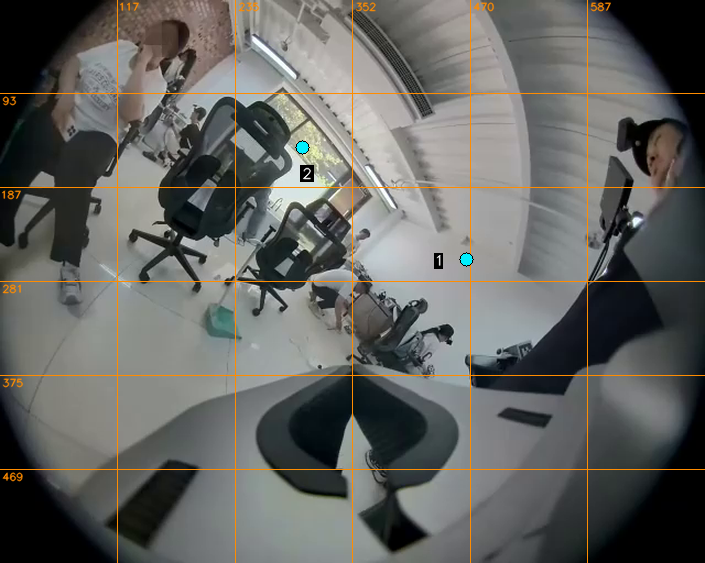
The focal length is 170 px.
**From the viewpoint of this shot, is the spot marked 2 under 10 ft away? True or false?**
false

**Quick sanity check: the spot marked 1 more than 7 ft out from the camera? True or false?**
true

